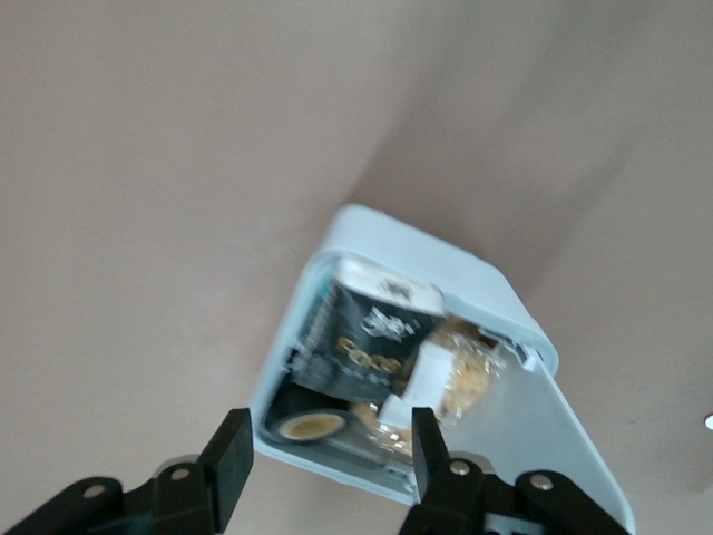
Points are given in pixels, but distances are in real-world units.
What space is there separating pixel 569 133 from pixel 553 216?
60mm

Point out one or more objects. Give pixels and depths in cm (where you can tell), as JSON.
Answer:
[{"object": "packet", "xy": [368, 340], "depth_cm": 20.6}, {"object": "bin", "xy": [368, 230]}, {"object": "black ring", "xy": [306, 421]}]

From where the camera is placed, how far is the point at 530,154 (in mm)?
304

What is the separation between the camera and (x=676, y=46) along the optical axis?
10.77 inches

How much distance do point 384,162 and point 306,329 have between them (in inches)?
5.82

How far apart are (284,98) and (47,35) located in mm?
162

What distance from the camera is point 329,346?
0.210m

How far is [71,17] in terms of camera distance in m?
0.282

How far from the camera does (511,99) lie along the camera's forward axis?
0.290 metres

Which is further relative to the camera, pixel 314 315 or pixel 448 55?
pixel 448 55

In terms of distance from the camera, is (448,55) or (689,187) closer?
(448,55)

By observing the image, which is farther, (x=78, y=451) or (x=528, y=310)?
(x=78, y=451)

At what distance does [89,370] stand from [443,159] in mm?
363

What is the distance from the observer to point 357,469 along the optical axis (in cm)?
26.8

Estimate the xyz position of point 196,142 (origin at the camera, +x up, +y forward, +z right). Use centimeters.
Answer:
(9.2, 31.0, -11.7)

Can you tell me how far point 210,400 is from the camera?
1.321ft

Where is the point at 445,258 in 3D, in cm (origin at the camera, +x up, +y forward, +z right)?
(0.7, 28.4, 5.6)

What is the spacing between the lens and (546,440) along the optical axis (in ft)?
0.643
